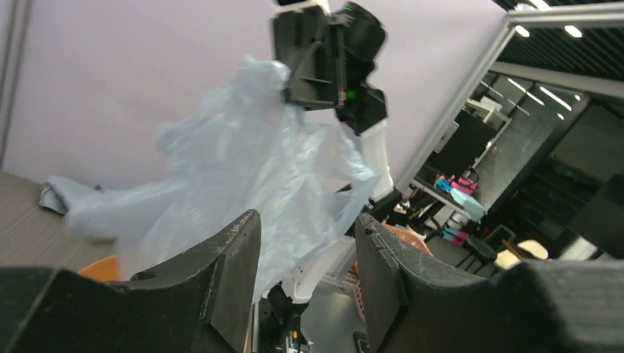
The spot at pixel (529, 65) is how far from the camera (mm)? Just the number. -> 4757
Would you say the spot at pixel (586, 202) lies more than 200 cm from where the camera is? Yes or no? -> Yes
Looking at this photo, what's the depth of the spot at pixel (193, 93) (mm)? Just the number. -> 804
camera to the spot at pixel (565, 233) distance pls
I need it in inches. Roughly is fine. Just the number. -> 146
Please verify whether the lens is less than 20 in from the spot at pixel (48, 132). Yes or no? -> No
